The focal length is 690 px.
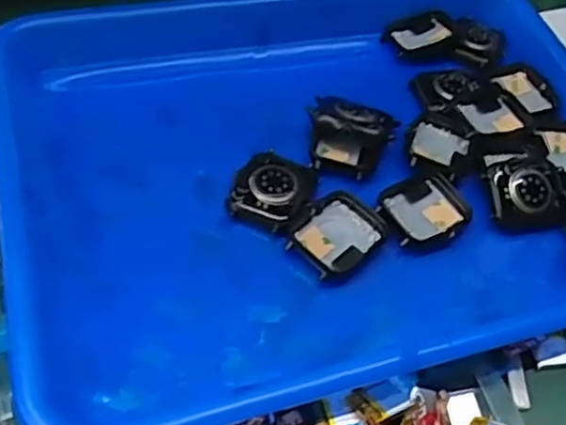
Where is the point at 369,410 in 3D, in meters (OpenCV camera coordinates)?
(0.035, 0.080, 0.279)

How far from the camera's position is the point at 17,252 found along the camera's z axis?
28.8 centimetres

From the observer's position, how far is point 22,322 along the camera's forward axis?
267mm

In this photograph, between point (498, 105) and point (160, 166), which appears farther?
point (498, 105)

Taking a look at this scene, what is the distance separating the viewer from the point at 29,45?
14.33 inches

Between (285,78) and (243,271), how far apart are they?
0.14 meters

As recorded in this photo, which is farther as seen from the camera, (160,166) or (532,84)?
(532,84)

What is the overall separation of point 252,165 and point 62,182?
0.09 metres

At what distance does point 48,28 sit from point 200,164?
0.353 ft

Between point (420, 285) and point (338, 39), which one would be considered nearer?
point (420, 285)

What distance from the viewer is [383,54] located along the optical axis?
1.383 feet

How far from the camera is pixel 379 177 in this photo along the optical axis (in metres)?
0.35

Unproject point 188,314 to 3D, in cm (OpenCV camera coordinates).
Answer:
(-4.0, 4.4, 30.1)

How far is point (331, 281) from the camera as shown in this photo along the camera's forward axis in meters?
0.31

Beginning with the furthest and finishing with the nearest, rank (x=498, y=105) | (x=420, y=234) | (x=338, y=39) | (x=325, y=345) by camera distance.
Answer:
1. (x=338, y=39)
2. (x=498, y=105)
3. (x=420, y=234)
4. (x=325, y=345)

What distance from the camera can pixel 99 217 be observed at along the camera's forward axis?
0.32 metres

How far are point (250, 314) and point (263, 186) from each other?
0.07 metres

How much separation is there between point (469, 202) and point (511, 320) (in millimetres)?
65

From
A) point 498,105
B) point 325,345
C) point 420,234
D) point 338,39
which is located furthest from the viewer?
point 338,39

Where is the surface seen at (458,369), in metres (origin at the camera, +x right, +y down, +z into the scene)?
(0.080, 0.071, 0.309)

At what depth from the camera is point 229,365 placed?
0.29 metres

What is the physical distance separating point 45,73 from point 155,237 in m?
0.12

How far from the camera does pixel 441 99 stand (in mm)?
391
